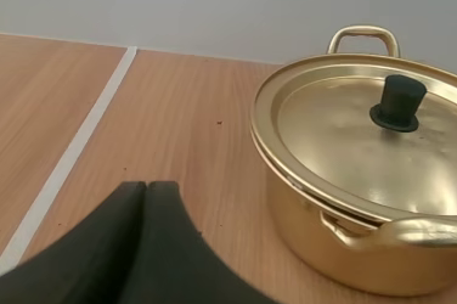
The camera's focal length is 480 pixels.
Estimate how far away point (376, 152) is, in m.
0.254
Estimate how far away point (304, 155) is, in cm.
25.7
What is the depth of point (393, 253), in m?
0.227
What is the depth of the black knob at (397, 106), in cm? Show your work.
Physical size ≈ 3.1 cm
Endpoints: (390, 129), (407, 77)
Size in pixels = √((407 - 390)² + (129 - 77)²) = 55 px
Distance = focal length × physical size / size in pixels = 480 × 3.1 / 55 = 27.1 cm
